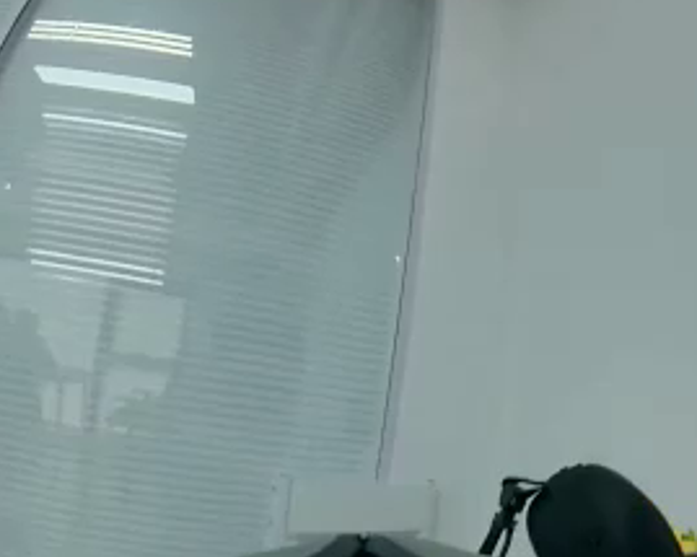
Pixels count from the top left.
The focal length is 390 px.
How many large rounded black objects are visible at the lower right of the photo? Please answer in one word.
One
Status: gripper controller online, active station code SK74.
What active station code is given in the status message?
The active station code is SK74.
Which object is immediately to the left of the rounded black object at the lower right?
A thin black stand-like object
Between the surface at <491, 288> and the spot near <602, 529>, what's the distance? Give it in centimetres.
roughly 86.8 centimeters
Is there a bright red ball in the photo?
No, there is not.
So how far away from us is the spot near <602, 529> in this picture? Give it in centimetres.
roughly 11.0 centimeters
